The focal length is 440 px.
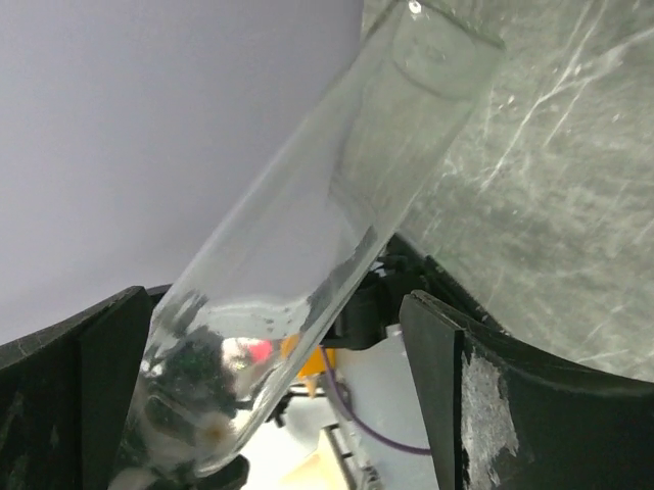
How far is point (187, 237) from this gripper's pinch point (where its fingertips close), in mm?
615

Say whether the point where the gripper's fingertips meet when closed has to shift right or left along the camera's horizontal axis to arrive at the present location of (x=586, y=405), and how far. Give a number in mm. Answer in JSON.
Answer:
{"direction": "right", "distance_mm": 50}

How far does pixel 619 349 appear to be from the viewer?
1.154ft

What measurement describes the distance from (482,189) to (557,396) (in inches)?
16.66

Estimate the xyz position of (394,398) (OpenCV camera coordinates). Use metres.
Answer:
(0.107, 0.246, 0.718)

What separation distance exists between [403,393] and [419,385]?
0.594m

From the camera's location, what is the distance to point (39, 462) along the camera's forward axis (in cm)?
7.9

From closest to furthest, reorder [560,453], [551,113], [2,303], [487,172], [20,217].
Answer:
[560,453] < [551,113] < [487,172] < [20,217] < [2,303]

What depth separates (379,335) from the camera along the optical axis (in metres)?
0.515

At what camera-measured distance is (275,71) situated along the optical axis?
63.8 centimetres

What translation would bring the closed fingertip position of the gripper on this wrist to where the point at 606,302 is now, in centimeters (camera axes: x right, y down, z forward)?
(23.2, 2.7, 20.8)

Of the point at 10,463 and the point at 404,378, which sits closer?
the point at 10,463

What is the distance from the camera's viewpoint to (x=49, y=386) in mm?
83

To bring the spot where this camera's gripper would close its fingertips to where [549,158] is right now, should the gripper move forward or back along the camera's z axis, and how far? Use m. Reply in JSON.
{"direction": "forward", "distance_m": 0.234}

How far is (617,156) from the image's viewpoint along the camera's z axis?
33.0 cm

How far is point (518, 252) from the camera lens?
0.432m

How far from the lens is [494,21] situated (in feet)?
1.353

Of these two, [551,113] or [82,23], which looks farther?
[82,23]

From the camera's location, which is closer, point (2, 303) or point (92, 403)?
point (92, 403)

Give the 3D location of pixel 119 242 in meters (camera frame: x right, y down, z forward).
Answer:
(-0.332, -0.004, 0.682)

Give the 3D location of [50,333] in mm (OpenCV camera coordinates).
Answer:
(-63, 20, 96)

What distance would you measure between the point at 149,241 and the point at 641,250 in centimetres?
63.4

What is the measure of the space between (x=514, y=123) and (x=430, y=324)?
1.142 ft

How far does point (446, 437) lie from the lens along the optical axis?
0.110 metres

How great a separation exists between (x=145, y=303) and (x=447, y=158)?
43.2cm

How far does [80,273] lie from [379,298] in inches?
19.27

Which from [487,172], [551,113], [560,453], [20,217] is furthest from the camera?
[20,217]
